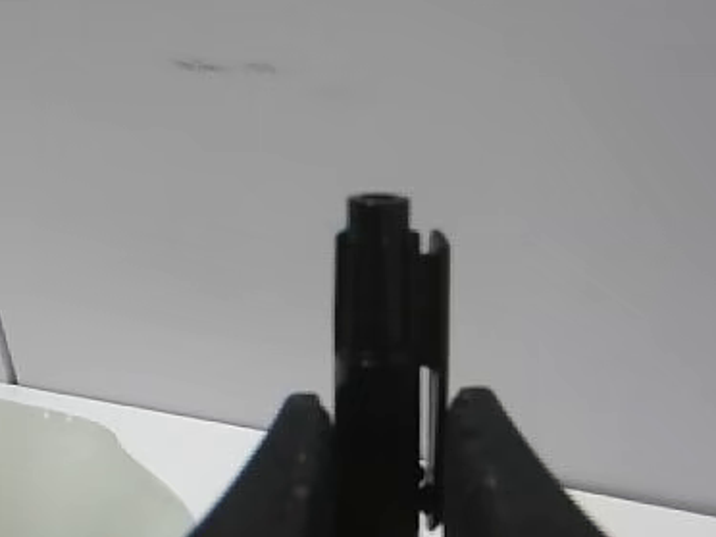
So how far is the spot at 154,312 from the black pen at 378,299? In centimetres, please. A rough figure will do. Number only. 32
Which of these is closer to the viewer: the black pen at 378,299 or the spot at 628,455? black pen at 378,299
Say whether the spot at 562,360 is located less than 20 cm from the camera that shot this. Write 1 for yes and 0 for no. 0
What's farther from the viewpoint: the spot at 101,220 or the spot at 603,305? spot at 101,220
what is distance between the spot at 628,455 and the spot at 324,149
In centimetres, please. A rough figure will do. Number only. 16
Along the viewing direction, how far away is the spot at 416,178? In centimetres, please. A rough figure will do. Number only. 34
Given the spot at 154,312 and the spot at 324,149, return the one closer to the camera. spot at 324,149
